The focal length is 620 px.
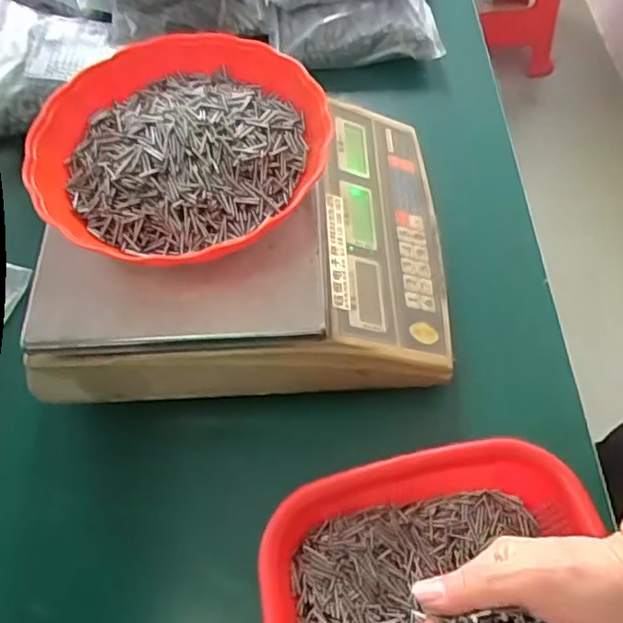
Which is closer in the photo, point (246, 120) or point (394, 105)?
point (246, 120)

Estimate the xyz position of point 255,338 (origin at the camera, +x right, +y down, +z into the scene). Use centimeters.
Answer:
(-3.7, 1.8, 41.1)

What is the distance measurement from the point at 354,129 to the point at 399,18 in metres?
0.183

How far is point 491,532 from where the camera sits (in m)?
0.423

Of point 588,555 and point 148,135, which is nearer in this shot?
point 588,555

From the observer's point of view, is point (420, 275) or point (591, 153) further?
point (591, 153)

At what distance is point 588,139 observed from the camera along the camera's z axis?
1.683 m

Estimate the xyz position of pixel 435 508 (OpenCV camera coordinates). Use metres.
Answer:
(0.087, 0.138, 0.433)

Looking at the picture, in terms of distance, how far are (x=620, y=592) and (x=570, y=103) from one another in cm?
168.0

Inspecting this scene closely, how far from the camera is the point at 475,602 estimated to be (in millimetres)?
293

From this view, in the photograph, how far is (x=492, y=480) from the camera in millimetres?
422

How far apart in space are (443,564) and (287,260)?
0.233 m

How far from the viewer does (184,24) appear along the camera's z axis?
68.0 centimetres

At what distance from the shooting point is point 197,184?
1.404ft

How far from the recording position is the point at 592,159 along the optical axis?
5.437 ft

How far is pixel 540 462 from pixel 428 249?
7.62 inches

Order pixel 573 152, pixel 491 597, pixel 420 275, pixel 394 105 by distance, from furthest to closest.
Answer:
pixel 573 152
pixel 394 105
pixel 420 275
pixel 491 597

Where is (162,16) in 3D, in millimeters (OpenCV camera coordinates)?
(-161, -319, 668)

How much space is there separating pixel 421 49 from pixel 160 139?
13.33 inches

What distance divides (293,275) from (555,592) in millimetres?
243

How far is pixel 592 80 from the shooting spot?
5.720 ft

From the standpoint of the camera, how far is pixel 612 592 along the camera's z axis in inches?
11.06

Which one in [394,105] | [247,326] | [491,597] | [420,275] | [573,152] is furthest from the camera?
[573,152]
